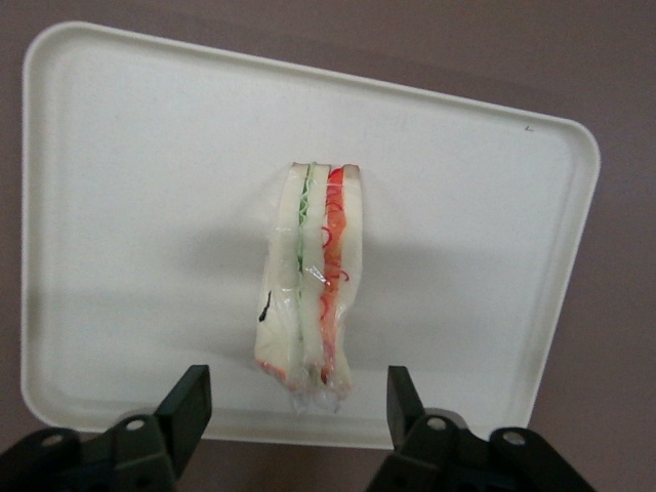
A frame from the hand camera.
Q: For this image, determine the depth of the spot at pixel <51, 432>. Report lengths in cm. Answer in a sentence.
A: The spot at pixel <51, 432> is at a depth of 10.4 cm.
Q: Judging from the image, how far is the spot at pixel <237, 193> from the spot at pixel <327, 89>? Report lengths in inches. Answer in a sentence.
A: The spot at pixel <237, 193> and the spot at pixel <327, 89> are 3.5 in apart.
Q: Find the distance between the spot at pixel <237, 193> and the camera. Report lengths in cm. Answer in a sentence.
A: The z-distance from the camera to the spot at pixel <237, 193> is 26.2 cm.
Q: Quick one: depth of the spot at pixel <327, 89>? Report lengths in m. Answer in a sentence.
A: The spot at pixel <327, 89> is at a depth of 0.256 m.
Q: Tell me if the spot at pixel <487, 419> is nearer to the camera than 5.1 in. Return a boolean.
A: False
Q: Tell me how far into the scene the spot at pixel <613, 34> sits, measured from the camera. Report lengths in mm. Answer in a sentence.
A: From the viewpoint of this photo, the spot at pixel <613, 34> is 273 mm away.
